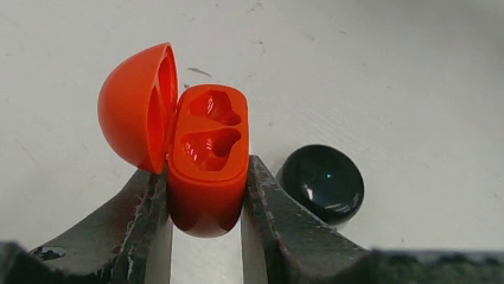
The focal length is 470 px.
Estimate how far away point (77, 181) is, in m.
0.258
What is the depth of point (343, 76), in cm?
33.9
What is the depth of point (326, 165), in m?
0.268
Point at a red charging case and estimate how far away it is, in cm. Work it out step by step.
Pixel: (196, 136)
Opposite edges: (127, 60), (241, 198)
Span in pixels = sqrt((241 - 127)**2 + (198 - 60)**2) = 179 px
Real span ~ 4.6 cm
Distance from the camera = focal length * real span / span in pixels = 470 * 4.6 / 179 = 12.1 cm
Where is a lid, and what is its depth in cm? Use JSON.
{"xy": [140, 90], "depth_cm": 11.3}
